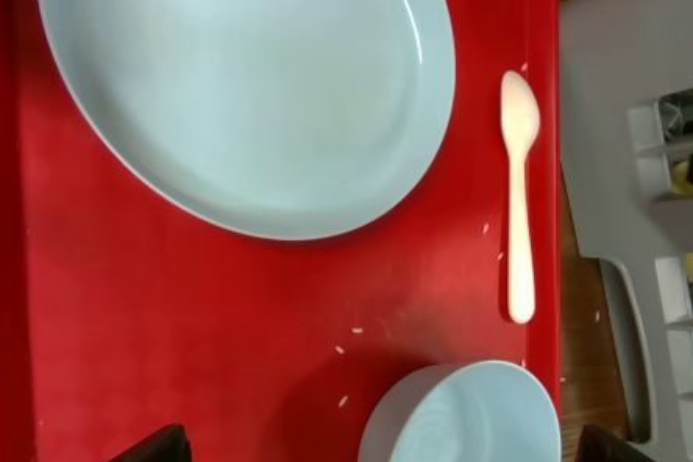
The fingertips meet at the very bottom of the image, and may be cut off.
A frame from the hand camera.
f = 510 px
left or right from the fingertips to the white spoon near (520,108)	Right
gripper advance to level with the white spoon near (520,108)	10.1 in
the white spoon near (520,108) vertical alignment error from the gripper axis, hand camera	Up: 1.0 in
